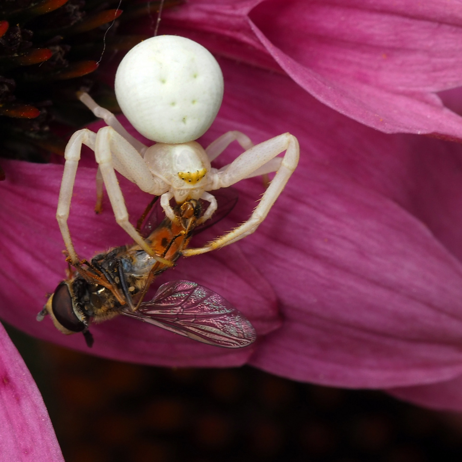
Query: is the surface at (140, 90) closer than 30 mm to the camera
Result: Nope
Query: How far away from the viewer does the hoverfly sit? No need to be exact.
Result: Approx. 68 mm
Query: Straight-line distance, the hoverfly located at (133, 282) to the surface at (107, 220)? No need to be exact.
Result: Approx. 5 mm
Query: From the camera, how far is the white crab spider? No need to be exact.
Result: Approx. 67 mm
